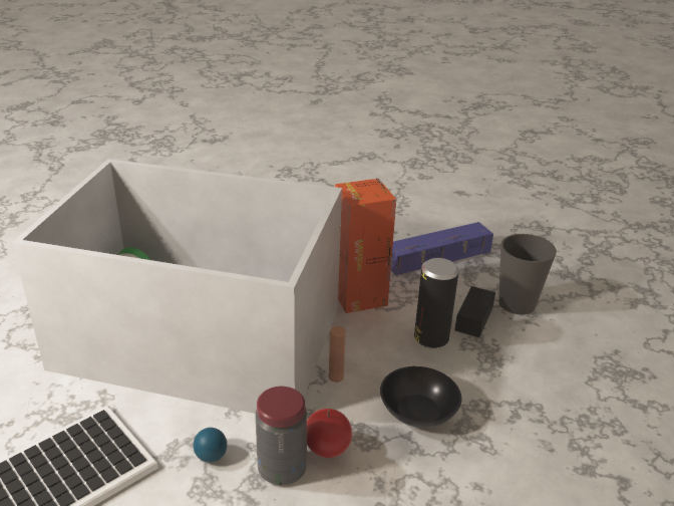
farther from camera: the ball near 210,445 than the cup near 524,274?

nope

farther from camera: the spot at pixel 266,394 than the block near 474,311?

nope

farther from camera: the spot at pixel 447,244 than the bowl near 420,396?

yep

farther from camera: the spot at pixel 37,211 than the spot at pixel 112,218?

yep

